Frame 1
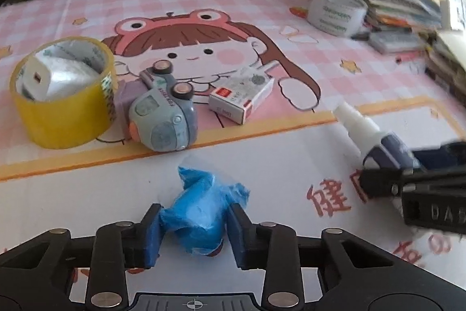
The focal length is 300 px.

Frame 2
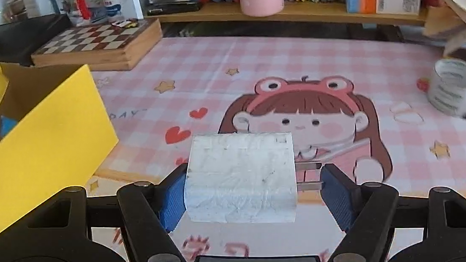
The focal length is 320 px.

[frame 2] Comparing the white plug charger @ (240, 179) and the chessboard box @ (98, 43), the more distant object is the chessboard box.
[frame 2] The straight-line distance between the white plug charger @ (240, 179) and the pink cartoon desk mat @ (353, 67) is 16 inches.
